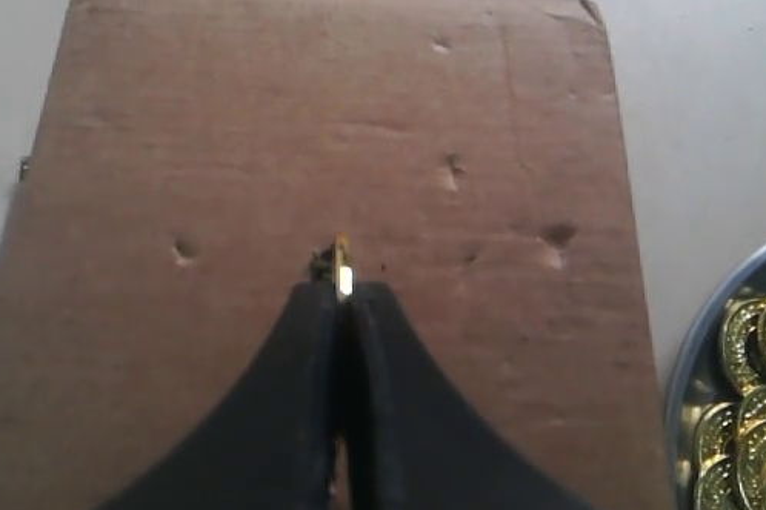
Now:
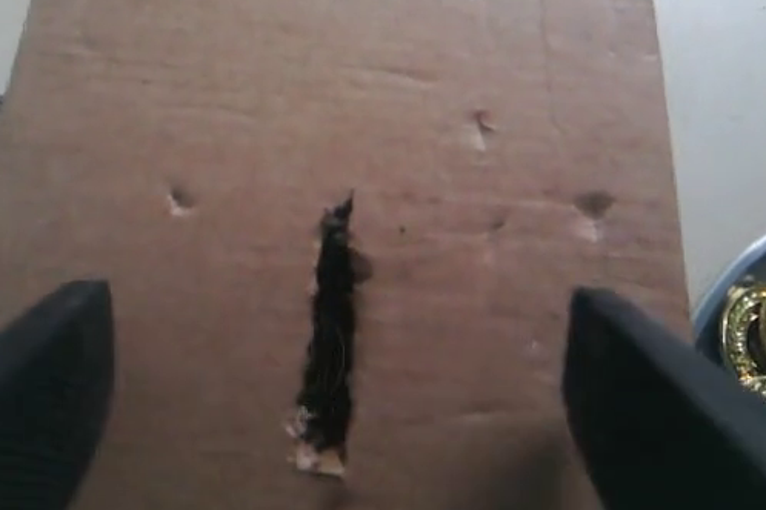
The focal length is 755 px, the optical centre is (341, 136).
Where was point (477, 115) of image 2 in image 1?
[449, 159]
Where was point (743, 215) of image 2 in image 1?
[740, 231]
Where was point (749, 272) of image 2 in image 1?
[747, 284]
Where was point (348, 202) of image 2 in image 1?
[333, 245]
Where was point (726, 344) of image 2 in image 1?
[726, 356]
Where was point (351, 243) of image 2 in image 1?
[337, 282]
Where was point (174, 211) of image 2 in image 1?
[178, 261]
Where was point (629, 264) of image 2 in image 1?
[592, 289]
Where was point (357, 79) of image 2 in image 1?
[339, 132]
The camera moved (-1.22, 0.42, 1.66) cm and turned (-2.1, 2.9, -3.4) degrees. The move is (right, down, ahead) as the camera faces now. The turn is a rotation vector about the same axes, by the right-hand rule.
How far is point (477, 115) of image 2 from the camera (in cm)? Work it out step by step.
Match in image 1: (449, 159)
Lens distortion: small
Without the rotation = (449, 159) rotated by (2.1, -2.9, 3.4) degrees = (409, 136)
Parallax in x = 409 - 477 = -68 px
Pixels from centre = 409 - 341 = 68 px
Depth = (focal length × move right - pixels from centre × move ahead) / parallax = (755 × (-1.22) - 68 × 1.66) / (-68) = (-921.1 - 112.88) / (-68) = -1033.98 / (-68) = 15.2 cm
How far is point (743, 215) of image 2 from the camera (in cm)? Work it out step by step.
Match in image 1: (740, 231)
Lens distortion: small
Without the rotation = (740, 231) rotated by (2.1, -2.9, 3.4) degrees = (685, 223)
Parallax in x = 685 - 743 = -58 px
Pixels from centre = 685 - 341 = 344 px
Depth = (focal length × move right - pixels from centre × move ahead) / parallax = (755 × (-1.22) - 344 × 1.66) / (-58) = (-921.1 - 571.04) / (-58) = -1492.14 / (-58) = 25.7 cm
